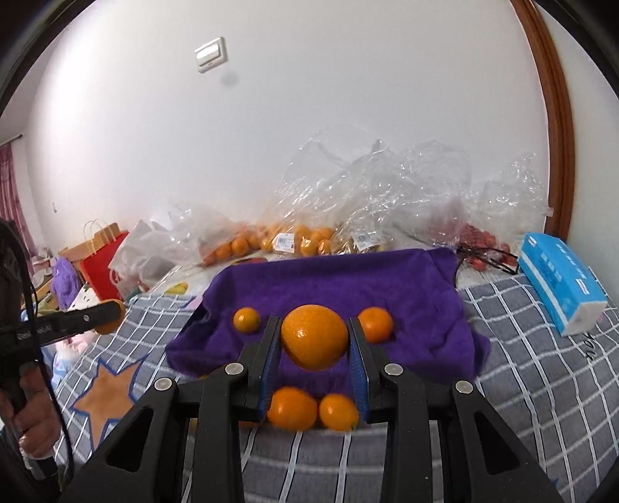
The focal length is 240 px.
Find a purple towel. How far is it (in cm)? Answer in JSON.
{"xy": [435, 343], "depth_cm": 21.9}
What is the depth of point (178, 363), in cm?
22.7
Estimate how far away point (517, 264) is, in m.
0.291
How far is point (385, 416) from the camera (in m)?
0.064
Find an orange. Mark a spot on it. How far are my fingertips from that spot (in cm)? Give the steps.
Where the fingertips would meet: pixel (316, 329), depth ≈ 12.9 cm
Orange: pixel (314, 336), depth ≈ 10.1 cm
Forward = object depth - fingertip depth = 10.1 - 12.9 = -2.8 cm
Right of the fingertips ≈ -0.1 cm
Down from the fingertips ≈ -0.5 cm
Distance = sqrt(forward^2 + right^2 + down^2) = sqrt((-2.8)^2 + (-0.1)^2 + (-0.5)^2) = 2.8 cm
